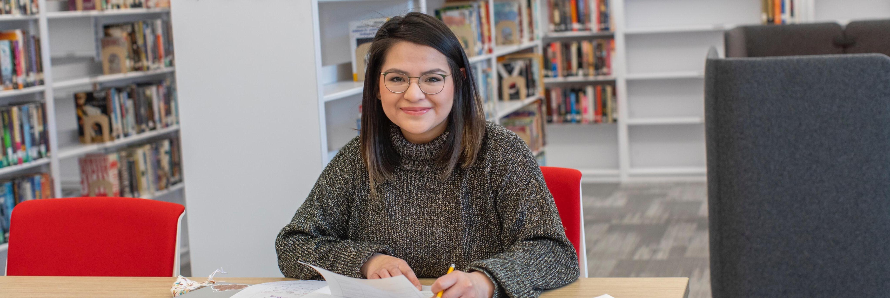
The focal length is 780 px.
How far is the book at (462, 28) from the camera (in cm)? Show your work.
Edge pixels: (468, 2), (468, 56)
True span ~ 23.3 cm
Span in the image = 56 - 2 = 54 px
Distance from the camera = focal length * true span / span in the image = 780 * 23.3 / 54 = 336.6 cm
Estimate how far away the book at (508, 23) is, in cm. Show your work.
Edge pixels: (506, 0), (508, 45)
True span ~ 23.5 cm
Span in the image = sqrt((508 - 506)**2 + (45 - 0)**2) = 45 px
Distance from the camera = focal length * true span / span in the image = 780 * 23.5 / 45 = 407.3 cm
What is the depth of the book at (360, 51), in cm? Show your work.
Edge pixels: (378, 18), (354, 81)
True span ~ 21.9 cm
Span in the image = sqrt((378 - 354)**2 + (81 - 18)**2) = 67 px
Distance from the camera = focal length * true span / span in the image = 780 * 21.9 / 67 = 255.0 cm
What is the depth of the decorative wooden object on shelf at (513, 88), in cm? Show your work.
Edge pixels: (501, 88), (527, 88)
True span ~ 13.6 cm
Span in the image = 527 - 501 = 26 px
Distance from the camera = focal length * true span / span in the image = 780 * 13.6 / 26 = 408.0 cm
